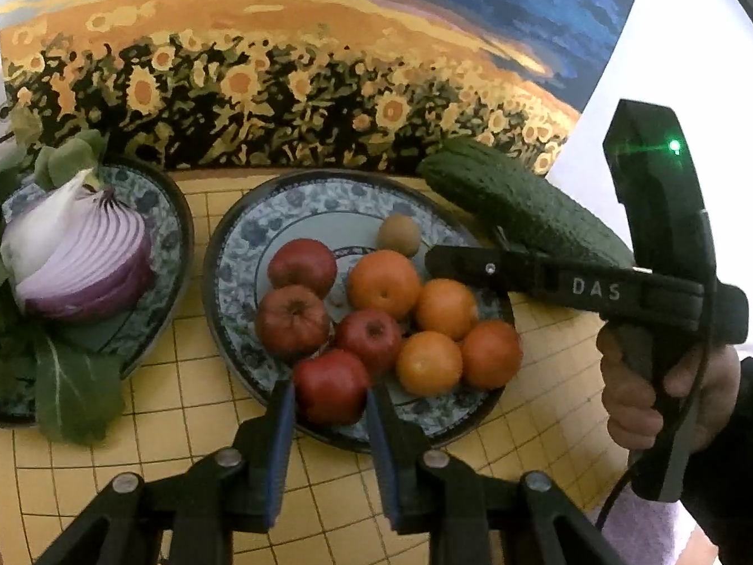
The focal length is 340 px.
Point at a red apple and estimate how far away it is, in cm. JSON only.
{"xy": [332, 386], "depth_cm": 12.1}
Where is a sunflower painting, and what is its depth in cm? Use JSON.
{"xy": [286, 36], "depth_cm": 15.9}
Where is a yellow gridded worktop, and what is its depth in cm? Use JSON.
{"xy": [342, 539], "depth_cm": 12.4}
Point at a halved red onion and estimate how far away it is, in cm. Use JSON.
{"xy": [85, 253], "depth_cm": 10.6}
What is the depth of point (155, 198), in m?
0.177
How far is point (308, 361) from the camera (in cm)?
12.8
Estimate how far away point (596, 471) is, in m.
0.167
